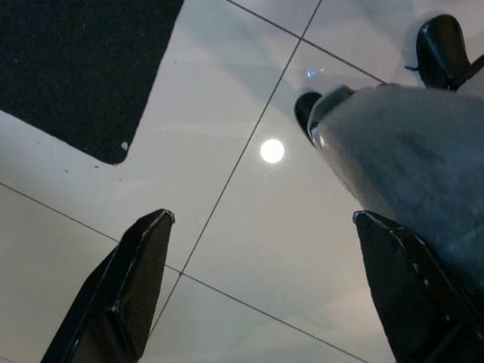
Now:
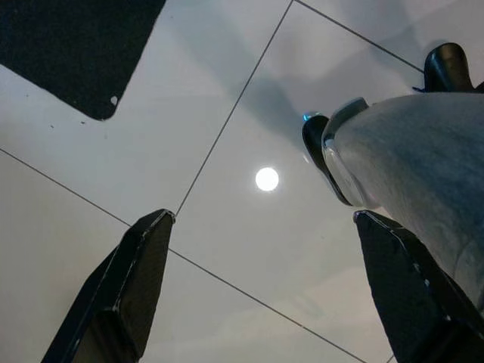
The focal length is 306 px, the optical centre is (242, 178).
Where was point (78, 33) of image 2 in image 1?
[81, 81]
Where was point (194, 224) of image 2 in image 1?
[211, 255]
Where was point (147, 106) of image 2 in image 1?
[157, 150]
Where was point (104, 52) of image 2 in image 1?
[110, 99]
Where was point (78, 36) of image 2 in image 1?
[82, 84]
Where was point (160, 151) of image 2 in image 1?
[174, 191]
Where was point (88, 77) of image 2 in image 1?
[96, 124]
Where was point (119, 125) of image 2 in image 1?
[131, 168]
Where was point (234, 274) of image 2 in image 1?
[251, 296]
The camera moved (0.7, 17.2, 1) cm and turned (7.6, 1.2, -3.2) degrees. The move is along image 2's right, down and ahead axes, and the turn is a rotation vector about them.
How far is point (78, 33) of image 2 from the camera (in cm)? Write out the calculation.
In image 1: (81, 81)
Lens distortion: small
Corrected for the turn = (81, 81) rotated by (-7.6, -1.2, 3.2) degrees = (83, 115)
Shift in y = 115 - 33 = 82 px
Pixels from centre = 115 - 178 = -63 px
Depth = (focal length * move down - pixels from centre * move ahead) / shift = (306 * 17.2 - (-63) * 1) / 82 = (5263.2 - (-63)) / 82 = 5326.2 / 82 = 65.0 cm
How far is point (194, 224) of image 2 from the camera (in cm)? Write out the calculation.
In image 1: (211, 255)
Lens distortion: small
Corrected for the turn = (211, 255) rotated by (-7.6, -1.2, 3.2) degrees = (197, 298)
Shift in y = 298 - 224 = 74 px
Pixels from centre = 298 - 178 = 120 px
Depth = (focal length * move down - pixels from centre * move ahead) / shift = (306 * 17.2 - 120 * 1) / 74 = (5263.2 - 120) / 74 = 5143.2 / 74 = 69.5 cm
